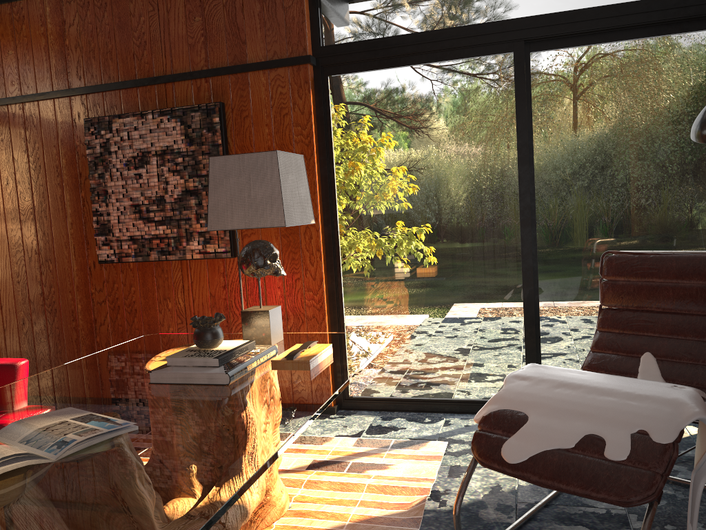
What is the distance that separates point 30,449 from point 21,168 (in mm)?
2999

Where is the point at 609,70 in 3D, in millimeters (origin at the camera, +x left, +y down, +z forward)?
(-1256, -952, 2998)

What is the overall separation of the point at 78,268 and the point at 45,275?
253mm

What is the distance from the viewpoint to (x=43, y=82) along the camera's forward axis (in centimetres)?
375

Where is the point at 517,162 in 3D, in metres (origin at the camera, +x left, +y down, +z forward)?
(-0.84, -0.52, 3.12)

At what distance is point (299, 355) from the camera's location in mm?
2025

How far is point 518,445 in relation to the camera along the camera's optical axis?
183 cm

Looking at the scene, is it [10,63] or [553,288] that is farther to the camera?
[10,63]

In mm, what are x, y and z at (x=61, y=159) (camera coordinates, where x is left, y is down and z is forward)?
(1800, -650, 3777)

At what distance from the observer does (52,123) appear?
12.4ft

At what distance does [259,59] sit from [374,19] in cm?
66

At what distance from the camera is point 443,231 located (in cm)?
326

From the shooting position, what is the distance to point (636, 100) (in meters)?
2.98

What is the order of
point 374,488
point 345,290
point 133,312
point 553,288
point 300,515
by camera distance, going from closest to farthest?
point 300,515, point 374,488, point 553,288, point 345,290, point 133,312

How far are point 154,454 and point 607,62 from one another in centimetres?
275

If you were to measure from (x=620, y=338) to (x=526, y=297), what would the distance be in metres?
0.68

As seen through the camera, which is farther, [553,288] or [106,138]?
[106,138]

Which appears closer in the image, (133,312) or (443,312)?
(443,312)

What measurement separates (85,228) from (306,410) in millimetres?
2758

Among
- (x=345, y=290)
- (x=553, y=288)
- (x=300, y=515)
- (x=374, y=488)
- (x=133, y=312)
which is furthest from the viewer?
(x=133, y=312)

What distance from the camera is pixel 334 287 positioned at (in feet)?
11.3

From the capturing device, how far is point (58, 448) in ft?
4.50

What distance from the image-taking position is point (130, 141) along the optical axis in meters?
3.55
